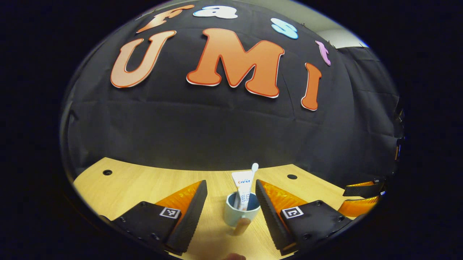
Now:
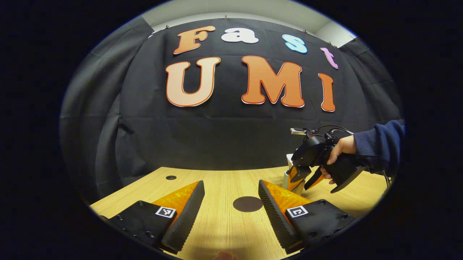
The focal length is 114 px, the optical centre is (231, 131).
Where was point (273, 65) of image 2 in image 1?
[245, 41]
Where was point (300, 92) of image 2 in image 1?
[275, 79]
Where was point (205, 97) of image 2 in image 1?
[143, 75]
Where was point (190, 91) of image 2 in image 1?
[131, 69]
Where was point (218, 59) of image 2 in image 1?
[174, 32]
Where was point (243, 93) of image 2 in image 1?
[191, 70]
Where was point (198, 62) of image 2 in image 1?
[151, 37]
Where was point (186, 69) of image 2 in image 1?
[136, 46]
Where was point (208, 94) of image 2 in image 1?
[147, 71]
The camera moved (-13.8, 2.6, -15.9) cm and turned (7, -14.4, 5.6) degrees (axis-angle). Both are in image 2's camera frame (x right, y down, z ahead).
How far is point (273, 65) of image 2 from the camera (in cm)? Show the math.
Same point in image 1: (245, 41)
Lens distortion: too large to triangulate
Depth by eye ≈ 53.7 cm
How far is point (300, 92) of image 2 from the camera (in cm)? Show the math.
Same point in image 1: (275, 79)
Lens distortion: too large to triangulate
Depth by eye ≈ 57.4 cm
